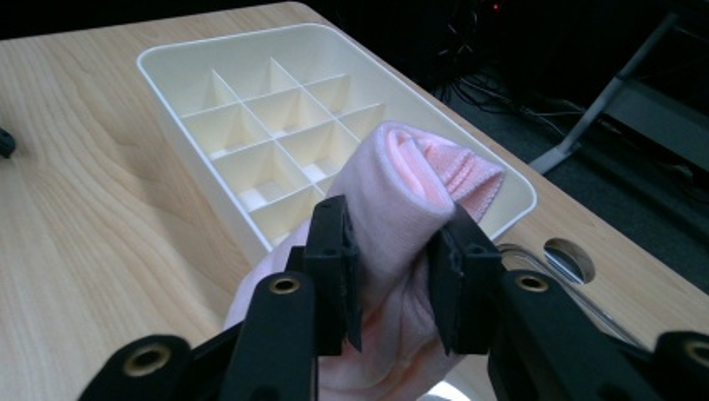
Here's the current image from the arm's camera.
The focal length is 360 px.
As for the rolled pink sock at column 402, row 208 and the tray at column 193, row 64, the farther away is the tray.
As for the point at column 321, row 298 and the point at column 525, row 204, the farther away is the point at column 525, row 204.
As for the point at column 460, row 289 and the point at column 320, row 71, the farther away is the point at column 320, row 71.
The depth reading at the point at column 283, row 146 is 306 mm.
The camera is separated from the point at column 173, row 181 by 311 mm.
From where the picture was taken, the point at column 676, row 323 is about 313 mm away.
